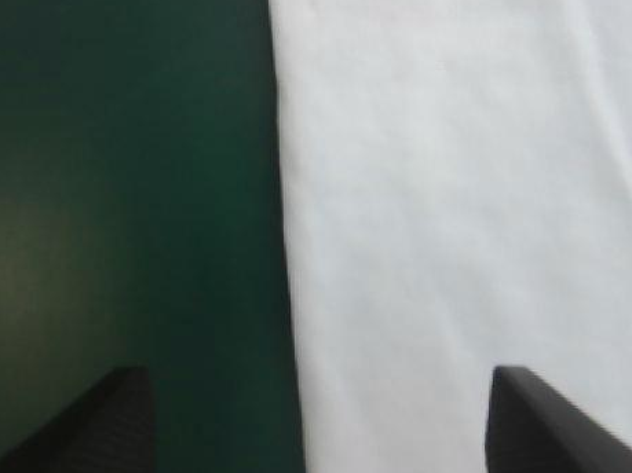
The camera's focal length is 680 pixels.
How much farther forward along the tool axis is the teal-green cover located at (51, 146) than the fingertips?
A: 1.3 inches
B: 2.6 inches
B
Estimate the left/right move needed to align the gripper with the white T-shirt located at (518, 187).
A: right: 2.0 inches
B: left: 2.0 inches
A
how far left right up down to get on the teal-green cover located at (51, 146)
A: right: 2.6 inches; down: 1.3 inches
B: left: 2.6 inches; down: 1.3 inches
C: right: 2.6 inches; up: 1.3 inches
D: left: 2.6 inches; up: 1.3 inches
D
